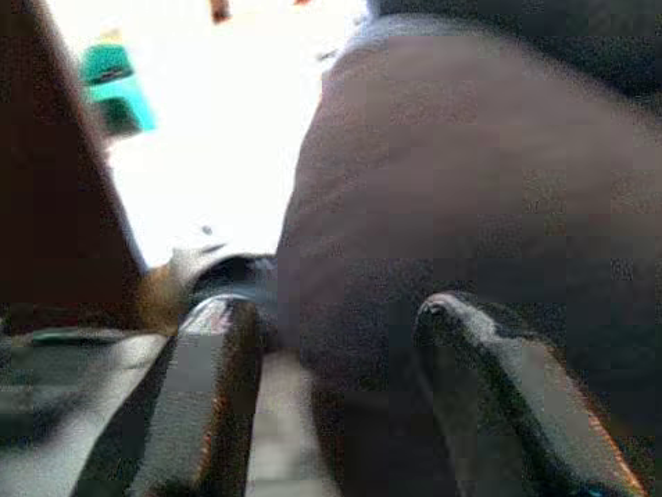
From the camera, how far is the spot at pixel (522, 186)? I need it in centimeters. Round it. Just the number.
26
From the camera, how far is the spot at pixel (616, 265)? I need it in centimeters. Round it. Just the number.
24
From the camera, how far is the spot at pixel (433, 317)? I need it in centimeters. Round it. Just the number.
10
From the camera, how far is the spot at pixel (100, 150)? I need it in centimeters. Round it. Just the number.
95
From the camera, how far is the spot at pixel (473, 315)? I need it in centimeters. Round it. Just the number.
8
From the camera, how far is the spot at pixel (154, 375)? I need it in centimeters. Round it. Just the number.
7
